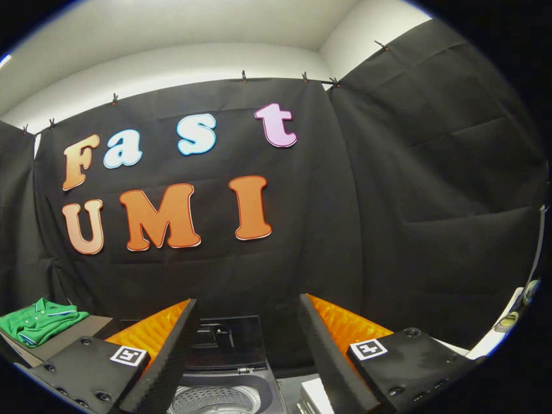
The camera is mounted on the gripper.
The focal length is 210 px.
Operator: Nearer to camera: the surface at x=246, y=70, or the surface at x=187, y=282? Answer in a sentence.
Robot: Looking at the surface at x=246, y=70 and the surface at x=187, y=282, the camera sits closer to the surface at x=187, y=282.
Operator: Please report the distance between the lens and the surface at x=335, y=256. In inches, please. Round it. Answer in a sentence.
Robot: From the lens, the surface at x=335, y=256 is about 39 in away.
Operator: Which lies at the greater depth: the surface at x=370, y=110 or the surface at x=409, y=229? Answer in a sentence.
Robot: Measured from the camera, the farther of the surface at x=370, y=110 and the surface at x=409, y=229 is the surface at x=370, y=110.
Operator: Estimate the camera's range to the surface at x=343, y=251. In inches, please. Round it. Answer in a sentence.
Robot: The range from the camera to the surface at x=343, y=251 is 39 in.
Operator: Compute the depth of the surface at x=371, y=205 in camera coordinates. In inches, please. Round it. Answer in a sentence.
Robot: The surface at x=371, y=205 lies at roughly 39 in from the camera.
